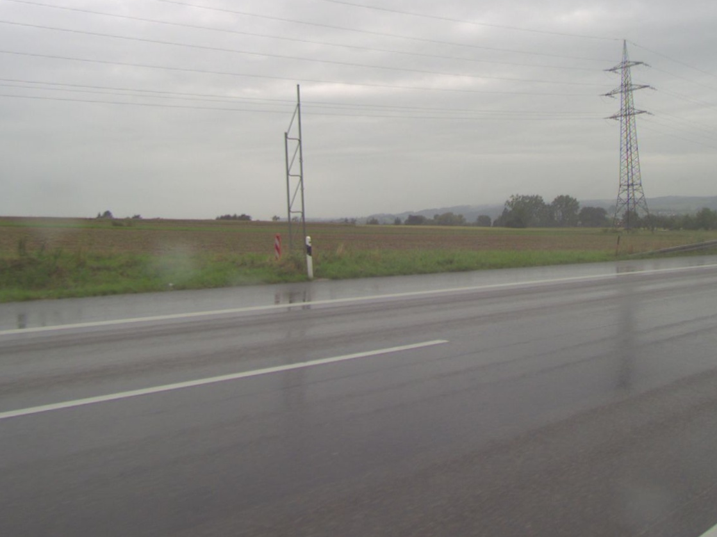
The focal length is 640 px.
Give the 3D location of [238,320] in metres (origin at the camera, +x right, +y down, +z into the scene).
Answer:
(-1.76, 0.73, 9.48)

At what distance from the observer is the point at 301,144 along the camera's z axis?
697 inches

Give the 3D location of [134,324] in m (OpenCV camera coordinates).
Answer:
(-3.16, 0.76, 9.08)

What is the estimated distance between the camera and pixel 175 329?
883 centimetres

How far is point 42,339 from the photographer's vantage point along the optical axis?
26.4 ft

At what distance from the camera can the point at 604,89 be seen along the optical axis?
6.30 feet

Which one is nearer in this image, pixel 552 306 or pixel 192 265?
pixel 552 306

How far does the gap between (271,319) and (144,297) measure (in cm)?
403

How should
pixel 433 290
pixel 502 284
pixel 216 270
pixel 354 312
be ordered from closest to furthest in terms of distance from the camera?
pixel 354 312 → pixel 433 290 → pixel 502 284 → pixel 216 270

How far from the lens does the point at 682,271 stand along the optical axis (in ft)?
62.2

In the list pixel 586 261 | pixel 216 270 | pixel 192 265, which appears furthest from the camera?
pixel 586 261

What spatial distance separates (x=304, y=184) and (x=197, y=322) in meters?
9.19

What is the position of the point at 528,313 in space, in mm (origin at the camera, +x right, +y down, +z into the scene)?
(2710, 691, 10150)

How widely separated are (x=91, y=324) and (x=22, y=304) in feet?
9.70

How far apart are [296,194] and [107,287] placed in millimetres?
6087

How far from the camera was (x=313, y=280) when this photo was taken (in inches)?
627

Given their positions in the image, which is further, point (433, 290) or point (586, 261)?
point (586, 261)

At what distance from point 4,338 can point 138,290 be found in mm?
5339

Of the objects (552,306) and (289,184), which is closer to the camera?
(552,306)

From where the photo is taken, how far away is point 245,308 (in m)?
10.8

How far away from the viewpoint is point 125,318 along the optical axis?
971cm

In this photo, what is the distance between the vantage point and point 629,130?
2.16 m

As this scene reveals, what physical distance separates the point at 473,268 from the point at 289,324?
38.2 feet
